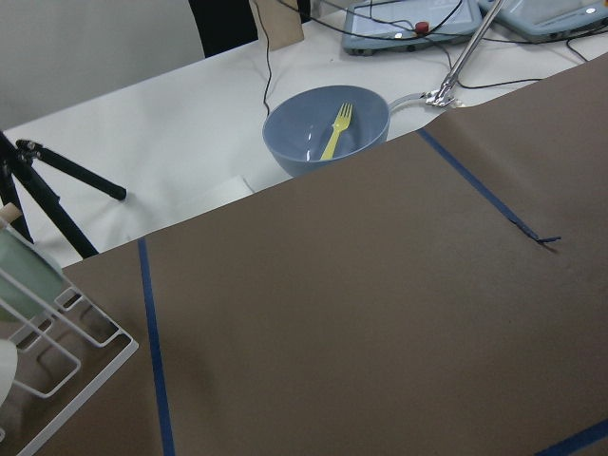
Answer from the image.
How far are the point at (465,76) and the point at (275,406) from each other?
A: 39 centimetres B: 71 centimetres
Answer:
B
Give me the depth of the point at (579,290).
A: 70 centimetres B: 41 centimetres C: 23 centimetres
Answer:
B
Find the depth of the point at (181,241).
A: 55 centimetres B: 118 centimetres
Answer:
A
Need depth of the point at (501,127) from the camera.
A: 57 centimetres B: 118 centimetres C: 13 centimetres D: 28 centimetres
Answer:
A
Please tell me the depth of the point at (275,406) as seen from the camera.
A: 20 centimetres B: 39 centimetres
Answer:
B
